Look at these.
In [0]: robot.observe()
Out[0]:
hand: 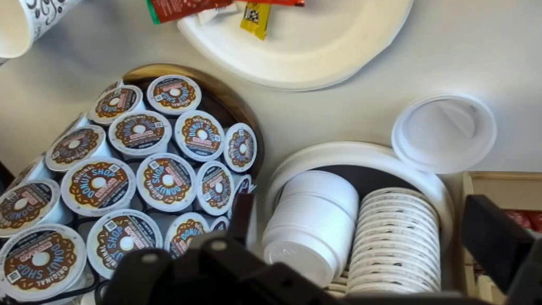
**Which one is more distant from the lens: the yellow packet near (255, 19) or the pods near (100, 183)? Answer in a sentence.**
The yellow packet is farther.

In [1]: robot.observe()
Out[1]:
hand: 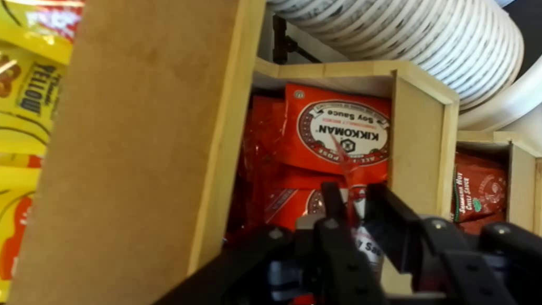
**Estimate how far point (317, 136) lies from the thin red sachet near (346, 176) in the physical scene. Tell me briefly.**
Estimated: 0.026 meters.

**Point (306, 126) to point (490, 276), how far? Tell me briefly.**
Just about 0.123 meters.

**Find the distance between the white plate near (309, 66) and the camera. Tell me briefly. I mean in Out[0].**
0.364 meters or so.

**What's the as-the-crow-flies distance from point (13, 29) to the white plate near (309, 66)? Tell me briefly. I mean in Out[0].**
roughly 0.242 meters

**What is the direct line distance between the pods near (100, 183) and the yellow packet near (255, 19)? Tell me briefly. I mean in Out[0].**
Just about 0.193 meters.

